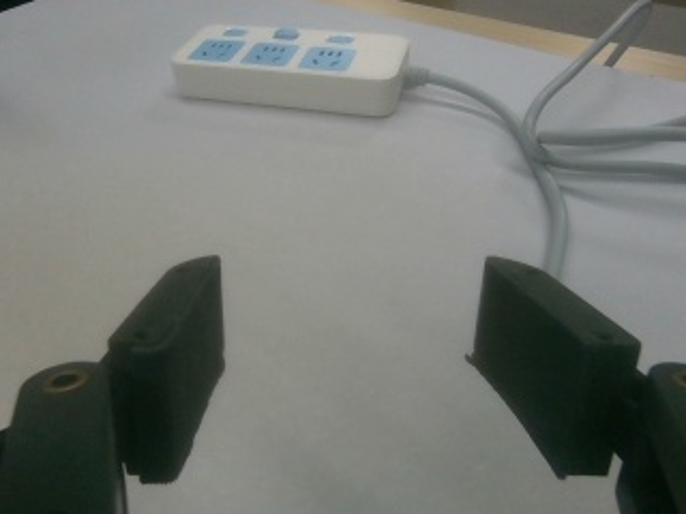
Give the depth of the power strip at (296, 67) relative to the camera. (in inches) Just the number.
12.4
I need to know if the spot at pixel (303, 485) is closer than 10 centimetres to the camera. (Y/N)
N
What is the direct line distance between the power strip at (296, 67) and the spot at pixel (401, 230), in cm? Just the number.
14.5
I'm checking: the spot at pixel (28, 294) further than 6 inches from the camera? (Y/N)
Y
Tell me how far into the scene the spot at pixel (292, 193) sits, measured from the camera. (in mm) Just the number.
271
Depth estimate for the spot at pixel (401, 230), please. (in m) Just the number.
0.250
